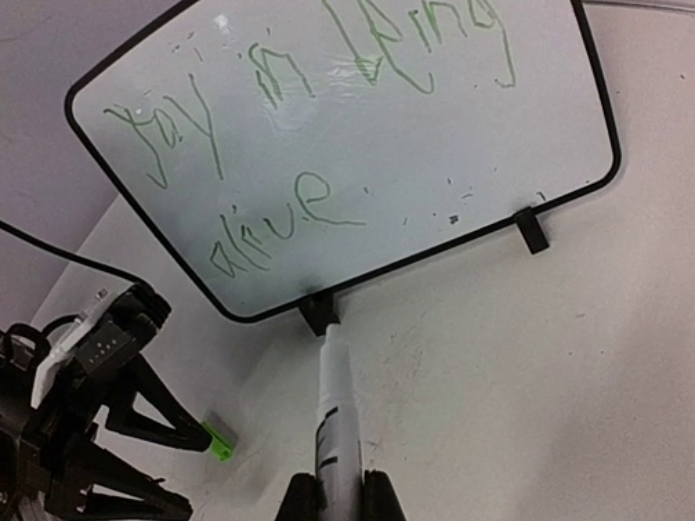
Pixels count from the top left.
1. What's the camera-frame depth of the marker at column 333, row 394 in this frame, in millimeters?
Around 108 mm.
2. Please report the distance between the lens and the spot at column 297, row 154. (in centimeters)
The camera is 27.0 cm from the spot at column 297, row 154.
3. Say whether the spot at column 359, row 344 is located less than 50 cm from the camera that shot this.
Yes.
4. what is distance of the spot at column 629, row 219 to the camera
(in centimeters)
27.2 cm.
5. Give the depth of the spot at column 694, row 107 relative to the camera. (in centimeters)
About 28.3 cm.
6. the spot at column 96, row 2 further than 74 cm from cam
No.
